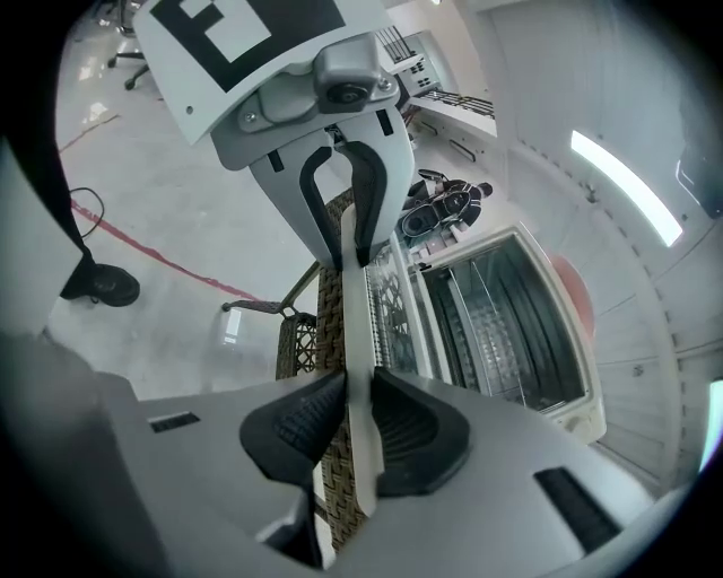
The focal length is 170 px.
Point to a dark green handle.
I can't see the dark green handle here.
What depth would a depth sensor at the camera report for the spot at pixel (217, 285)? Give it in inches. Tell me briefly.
Estimated at 21.8 inches.
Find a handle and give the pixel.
(356, 339)
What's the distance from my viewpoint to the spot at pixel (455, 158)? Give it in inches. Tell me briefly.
It's roughly 137.3 inches from the lens.
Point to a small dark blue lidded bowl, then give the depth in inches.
The camera can't see the small dark blue lidded bowl from here.
